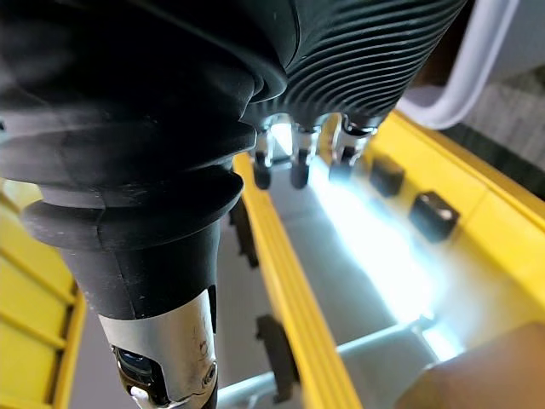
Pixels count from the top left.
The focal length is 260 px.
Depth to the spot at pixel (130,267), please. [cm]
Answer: 6.6
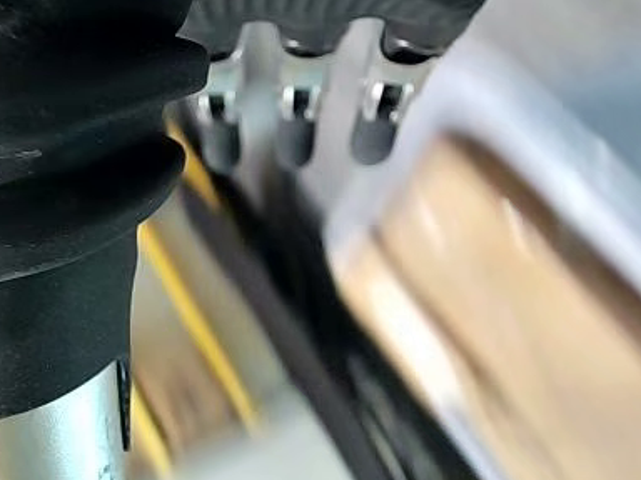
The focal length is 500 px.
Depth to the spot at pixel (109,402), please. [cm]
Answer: 8.6
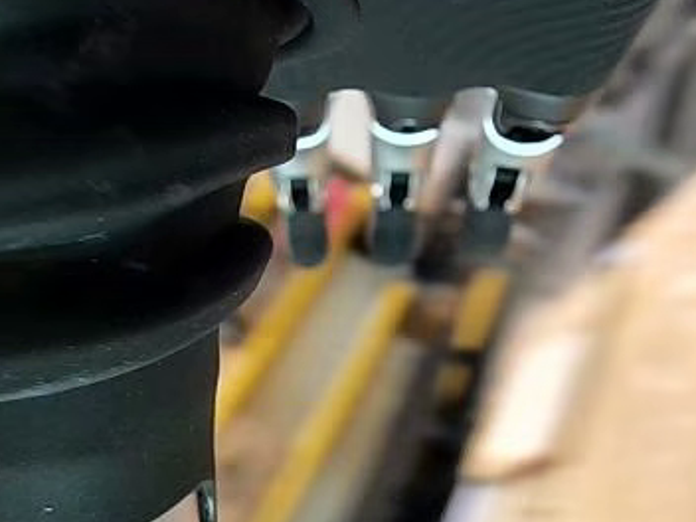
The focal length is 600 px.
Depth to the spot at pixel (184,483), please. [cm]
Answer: 7.9
